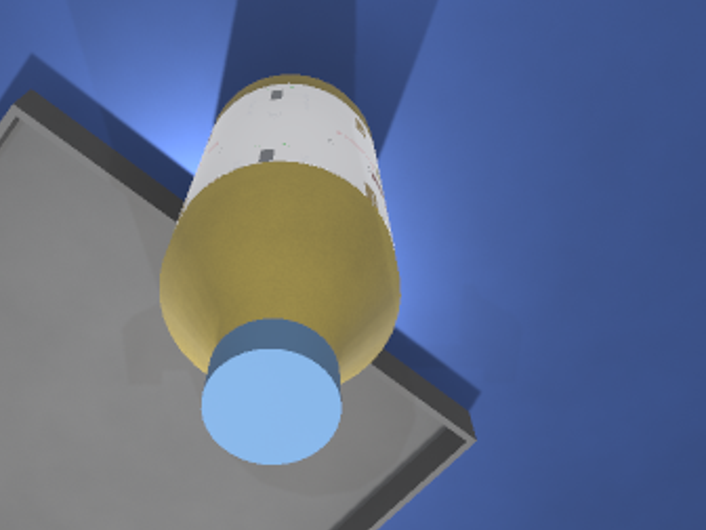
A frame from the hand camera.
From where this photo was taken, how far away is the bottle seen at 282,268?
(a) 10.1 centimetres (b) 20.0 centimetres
b
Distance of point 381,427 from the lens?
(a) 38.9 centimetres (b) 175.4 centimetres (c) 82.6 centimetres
a
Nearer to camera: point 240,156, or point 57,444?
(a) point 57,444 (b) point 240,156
b
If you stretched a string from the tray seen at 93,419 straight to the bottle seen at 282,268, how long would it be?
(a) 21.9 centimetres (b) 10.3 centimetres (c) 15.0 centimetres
a
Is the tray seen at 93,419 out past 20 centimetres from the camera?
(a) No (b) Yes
b
